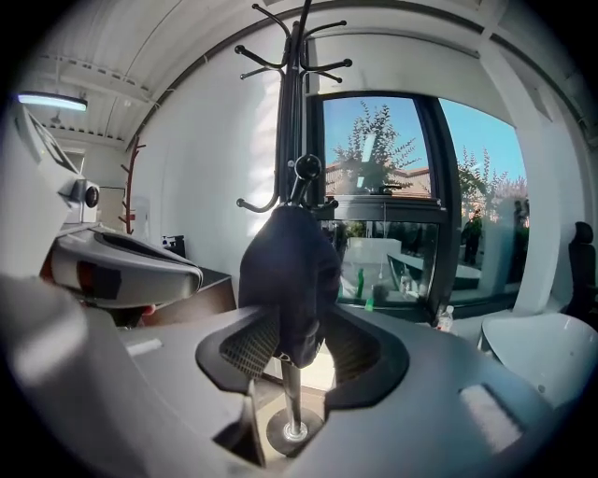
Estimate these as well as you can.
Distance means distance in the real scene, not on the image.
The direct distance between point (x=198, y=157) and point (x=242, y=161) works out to 35 centimeters.
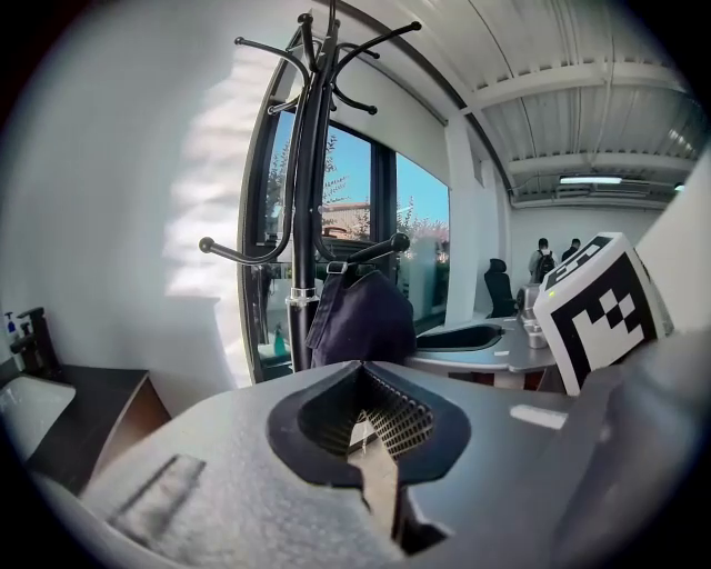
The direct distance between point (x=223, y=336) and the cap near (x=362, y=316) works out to 41 centimeters.
